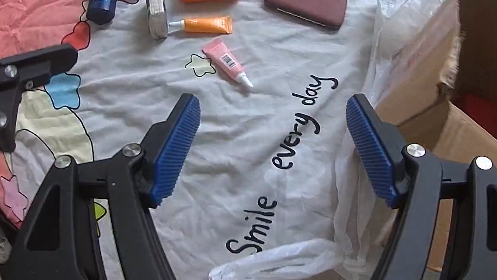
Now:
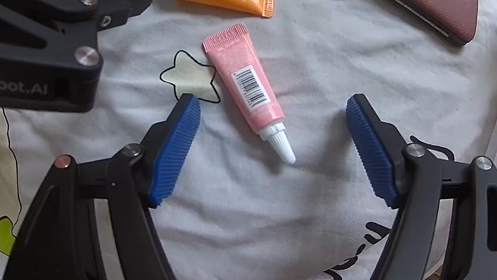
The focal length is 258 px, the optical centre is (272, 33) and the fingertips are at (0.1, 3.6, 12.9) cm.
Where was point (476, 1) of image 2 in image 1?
[345, 4]
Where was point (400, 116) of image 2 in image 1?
[302, 66]
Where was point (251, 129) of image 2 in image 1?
[231, 79]
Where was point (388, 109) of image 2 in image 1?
[294, 63]
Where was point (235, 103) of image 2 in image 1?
[222, 69]
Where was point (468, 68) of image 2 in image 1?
[343, 39]
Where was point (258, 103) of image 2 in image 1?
[233, 66]
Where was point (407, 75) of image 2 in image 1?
[302, 47]
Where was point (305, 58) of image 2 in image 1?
[250, 46]
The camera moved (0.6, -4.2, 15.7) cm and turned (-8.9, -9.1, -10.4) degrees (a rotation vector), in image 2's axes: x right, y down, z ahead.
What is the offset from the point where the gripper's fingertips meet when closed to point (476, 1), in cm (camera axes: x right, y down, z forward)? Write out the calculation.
Same point in image 1: (345, 4)
Lens distortion: too large to triangulate
Estimated depth ≈ 14.5 cm
Right of the camera ≈ 15.1 cm
Down from the camera ≈ -2.3 cm
From the fingertips = (right, down, depth) - fingertips = (15.1, -2.3, 14.5) - (0.1, 3.6, 12.9) = (15.0, -5.9, 1.6) cm
Between the fingers? no
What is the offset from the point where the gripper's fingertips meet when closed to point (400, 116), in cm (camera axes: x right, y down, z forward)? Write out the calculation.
Same point in image 1: (302, 66)
Lens distortion: too large to triangulate
Estimated depth ≈ 12.1 cm
Right of the camera ≈ 6.9 cm
Down from the camera ≈ 4.5 cm
From the fingertips = (right, down, depth) - fingertips = (6.9, 4.5, 12.1) - (0.1, 3.6, 12.9) = (6.8, 0.9, -0.8) cm
Between the fingers? no
